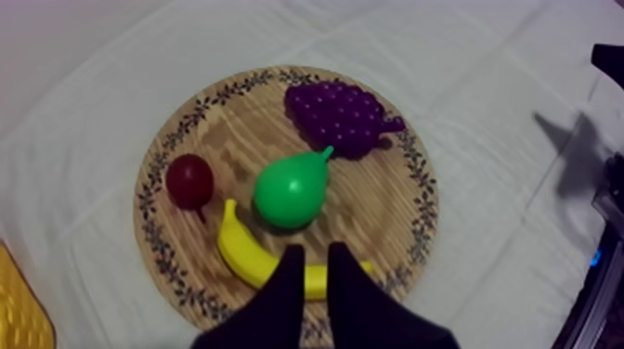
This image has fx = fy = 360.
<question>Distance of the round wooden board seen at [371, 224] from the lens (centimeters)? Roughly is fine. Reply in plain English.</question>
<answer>The round wooden board seen at [371, 224] is at a depth of 37 cm.</answer>
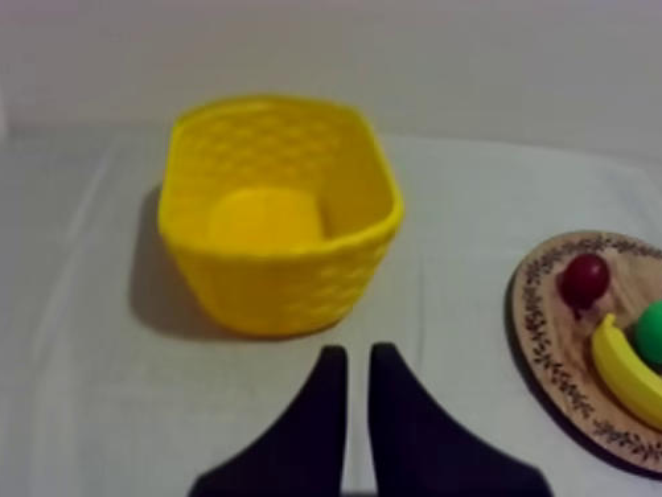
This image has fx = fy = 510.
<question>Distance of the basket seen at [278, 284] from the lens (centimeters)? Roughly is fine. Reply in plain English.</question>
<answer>The basket seen at [278, 284] is at a depth of 37 cm.</answer>
